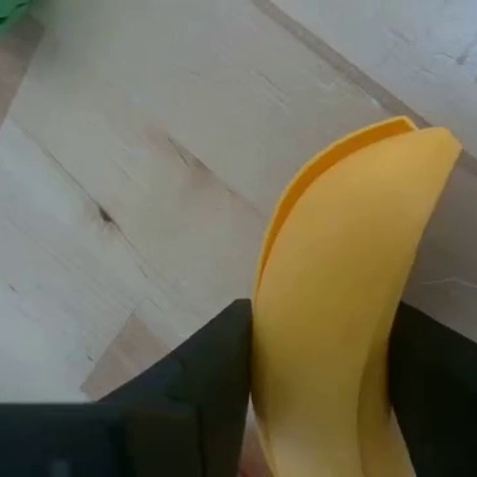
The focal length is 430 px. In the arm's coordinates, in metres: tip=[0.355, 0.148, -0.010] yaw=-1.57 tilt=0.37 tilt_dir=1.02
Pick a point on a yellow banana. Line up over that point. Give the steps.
Yellow banana: pixel (341, 266)
Where the gripper would land: (317, 314)
Gap right in the image ≈ 0.010 m
Gap up in the image ≈ 0.018 m
Image right, in the arm's axes = (cos(yaw), sin(yaw)) = (cos(-1.57), sin(-1.57)) = (0.001, -1.000)
Image up, in the arm's axes = (-sin(yaw), cos(yaw)) = (1.000, 0.001)
Move = gap right × image right + gap up × image up = 0.010 × (0.001, -1.000) + 0.018 × (1.000, 0.001) = (0.018, -0.010) m
Goal = tip + move = (0.355, 0.148) + (0.018, -0.010) = (0.373, 0.138) m
Length of the move = √(0.018² + (-0.010)²) = 0.021 m
Lined up to begin with (within 0.02 m)? 0.021 ≥ 0.02, so no
